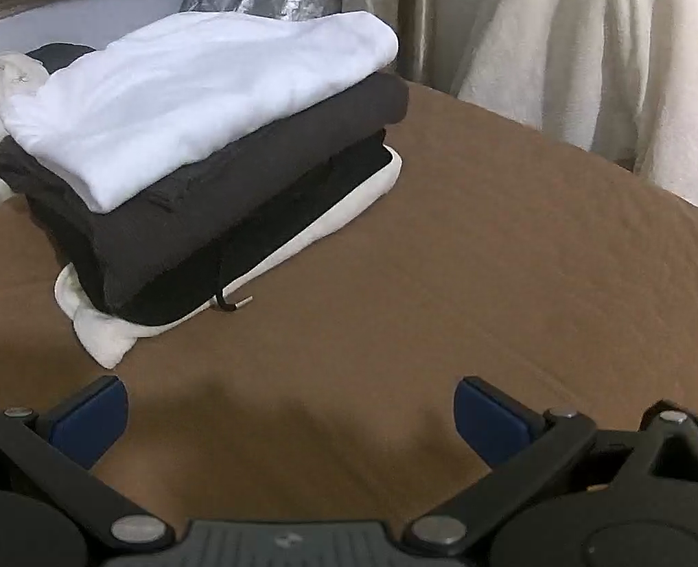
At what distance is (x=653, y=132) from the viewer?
2.554 feet

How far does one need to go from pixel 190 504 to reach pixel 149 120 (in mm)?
277

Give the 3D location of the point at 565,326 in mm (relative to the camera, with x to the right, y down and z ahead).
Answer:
(200, 40, 444)

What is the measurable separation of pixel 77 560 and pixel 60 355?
1.267 feet

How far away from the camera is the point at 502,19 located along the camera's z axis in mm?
947

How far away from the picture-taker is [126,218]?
328mm

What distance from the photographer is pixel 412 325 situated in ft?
1.441

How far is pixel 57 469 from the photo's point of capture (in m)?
0.071

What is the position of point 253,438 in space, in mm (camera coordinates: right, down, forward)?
(-65, 109, 345)

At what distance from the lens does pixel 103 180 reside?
0.316m

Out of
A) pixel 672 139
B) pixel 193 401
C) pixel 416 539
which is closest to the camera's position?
pixel 416 539

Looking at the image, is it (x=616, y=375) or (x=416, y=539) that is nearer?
(x=416, y=539)

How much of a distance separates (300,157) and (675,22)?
73.1 cm

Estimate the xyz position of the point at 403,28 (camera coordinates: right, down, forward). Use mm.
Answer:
(161, -673, 1247)

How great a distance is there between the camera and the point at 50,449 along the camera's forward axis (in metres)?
0.076

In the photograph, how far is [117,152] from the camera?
1.071 feet

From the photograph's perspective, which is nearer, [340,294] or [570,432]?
[570,432]

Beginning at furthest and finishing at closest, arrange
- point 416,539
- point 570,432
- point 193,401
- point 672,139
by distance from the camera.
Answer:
point 672,139 > point 193,401 > point 570,432 > point 416,539

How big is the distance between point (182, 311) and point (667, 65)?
0.861 metres

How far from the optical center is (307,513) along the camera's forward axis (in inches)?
11.93

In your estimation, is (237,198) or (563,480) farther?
(237,198)

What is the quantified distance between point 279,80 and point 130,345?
25.4cm

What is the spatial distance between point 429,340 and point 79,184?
30.2cm
